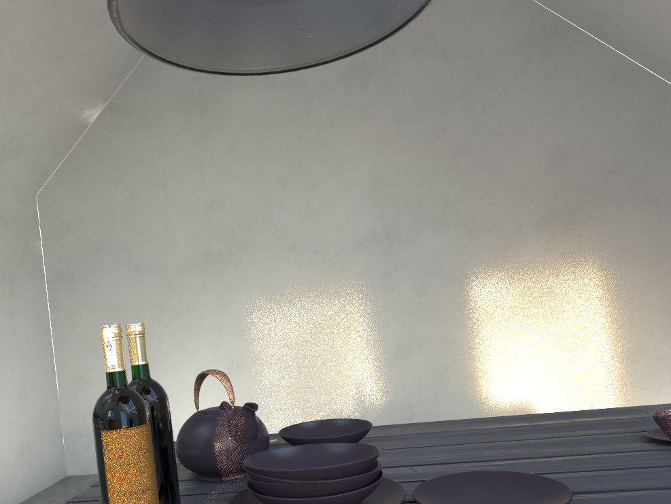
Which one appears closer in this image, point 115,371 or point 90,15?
point 115,371

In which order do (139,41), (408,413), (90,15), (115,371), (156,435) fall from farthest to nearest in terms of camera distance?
(408,413) → (90,15) → (156,435) → (115,371) → (139,41)

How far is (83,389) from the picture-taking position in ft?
15.2

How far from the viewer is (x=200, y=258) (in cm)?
468

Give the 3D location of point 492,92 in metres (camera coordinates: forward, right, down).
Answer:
(4.71, 1.15, -1.17)

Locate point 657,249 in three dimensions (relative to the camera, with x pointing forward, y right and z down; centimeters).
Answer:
(455, 225, 0)

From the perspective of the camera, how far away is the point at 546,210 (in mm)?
4606

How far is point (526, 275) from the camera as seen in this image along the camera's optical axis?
4569mm

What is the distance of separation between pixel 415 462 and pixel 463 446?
162 millimetres

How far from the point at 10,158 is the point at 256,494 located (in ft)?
13.6

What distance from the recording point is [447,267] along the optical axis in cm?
460

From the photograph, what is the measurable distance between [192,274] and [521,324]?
2.52 metres

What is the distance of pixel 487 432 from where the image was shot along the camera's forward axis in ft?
4.78

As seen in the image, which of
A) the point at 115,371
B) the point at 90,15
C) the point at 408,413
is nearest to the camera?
the point at 115,371

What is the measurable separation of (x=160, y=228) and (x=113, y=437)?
4037mm

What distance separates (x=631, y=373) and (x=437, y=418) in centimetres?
138

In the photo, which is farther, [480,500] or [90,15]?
[90,15]

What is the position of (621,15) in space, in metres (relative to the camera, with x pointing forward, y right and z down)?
(4.34, 1.87, -1.53)

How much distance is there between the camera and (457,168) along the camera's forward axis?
184 inches

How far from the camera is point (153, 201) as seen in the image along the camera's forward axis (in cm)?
474

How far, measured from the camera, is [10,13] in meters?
3.42

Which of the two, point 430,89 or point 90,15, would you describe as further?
point 430,89

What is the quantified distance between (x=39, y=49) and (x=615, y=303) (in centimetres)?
431
